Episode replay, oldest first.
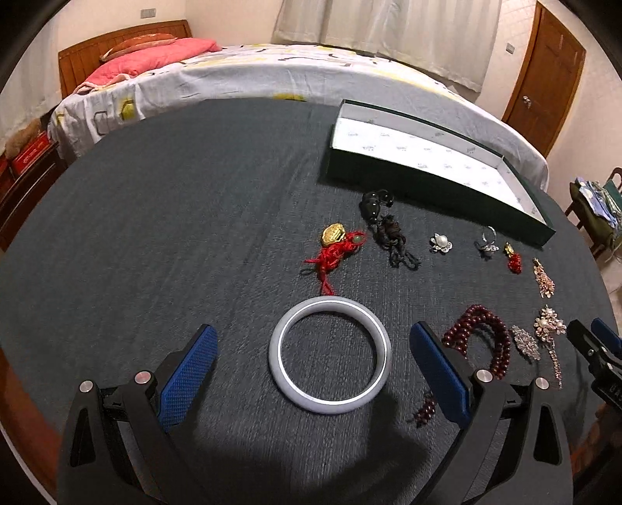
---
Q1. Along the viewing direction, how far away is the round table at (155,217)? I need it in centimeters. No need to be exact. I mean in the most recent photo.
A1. Approximately 18 cm

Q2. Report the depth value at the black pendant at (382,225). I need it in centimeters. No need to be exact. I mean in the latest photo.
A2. Approximately 19 cm

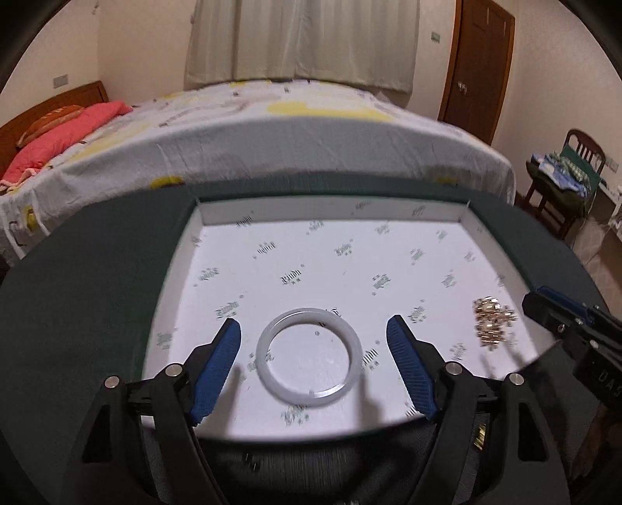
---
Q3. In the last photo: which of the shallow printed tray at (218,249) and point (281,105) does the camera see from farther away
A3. Point (281,105)

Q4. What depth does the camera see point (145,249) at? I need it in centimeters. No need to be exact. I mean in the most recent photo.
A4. Approximately 22 cm

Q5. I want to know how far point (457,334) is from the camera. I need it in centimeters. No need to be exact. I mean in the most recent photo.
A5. Approximately 16 cm

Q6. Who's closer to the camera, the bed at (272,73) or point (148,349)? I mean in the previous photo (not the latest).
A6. Point (148,349)

